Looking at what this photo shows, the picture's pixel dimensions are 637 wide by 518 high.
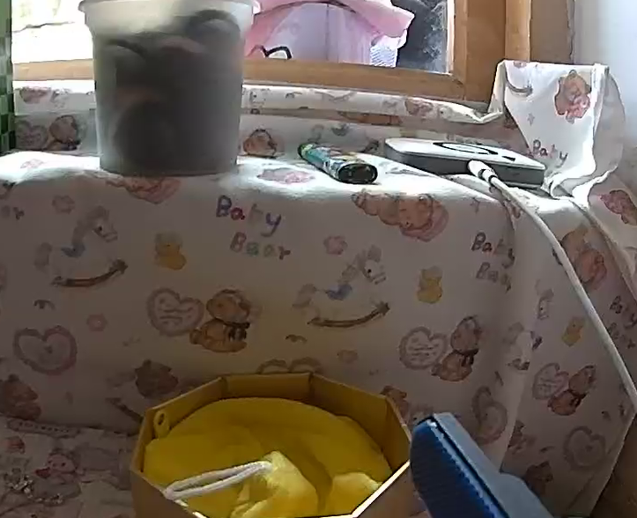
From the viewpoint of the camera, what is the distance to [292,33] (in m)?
0.42

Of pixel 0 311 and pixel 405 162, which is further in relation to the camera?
pixel 405 162

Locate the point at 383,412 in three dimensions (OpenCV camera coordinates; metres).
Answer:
(0.034, 0.075, 0.261)

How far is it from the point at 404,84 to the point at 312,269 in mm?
215

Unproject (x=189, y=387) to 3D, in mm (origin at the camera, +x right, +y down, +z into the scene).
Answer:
(-68, 70, 281)

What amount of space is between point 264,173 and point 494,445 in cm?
19.9

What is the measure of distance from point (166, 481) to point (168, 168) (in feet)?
0.49

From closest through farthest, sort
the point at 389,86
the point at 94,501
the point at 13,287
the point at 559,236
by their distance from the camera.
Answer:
the point at 94,501, the point at 13,287, the point at 559,236, the point at 389,86

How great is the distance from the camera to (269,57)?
1.418 feet

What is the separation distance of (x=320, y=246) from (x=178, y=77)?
0.353ft

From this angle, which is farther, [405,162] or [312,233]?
[405,162]

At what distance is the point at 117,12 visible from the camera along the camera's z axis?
0.23 metres

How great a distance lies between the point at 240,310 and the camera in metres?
0.27

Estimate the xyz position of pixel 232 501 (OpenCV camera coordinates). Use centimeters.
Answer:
(-2.8, 9.0, 18.4)

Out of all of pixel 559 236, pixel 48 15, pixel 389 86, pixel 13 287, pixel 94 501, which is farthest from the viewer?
pixel 389 86

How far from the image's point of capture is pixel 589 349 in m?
0.31

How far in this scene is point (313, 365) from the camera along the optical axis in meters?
0.29

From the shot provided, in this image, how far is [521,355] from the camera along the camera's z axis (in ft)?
0.90

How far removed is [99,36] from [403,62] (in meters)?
0.30

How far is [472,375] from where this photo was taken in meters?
0.30

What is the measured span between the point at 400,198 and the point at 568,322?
0.439 ft

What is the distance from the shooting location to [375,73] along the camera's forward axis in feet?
1.33

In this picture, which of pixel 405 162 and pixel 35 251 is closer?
pixel 35 251
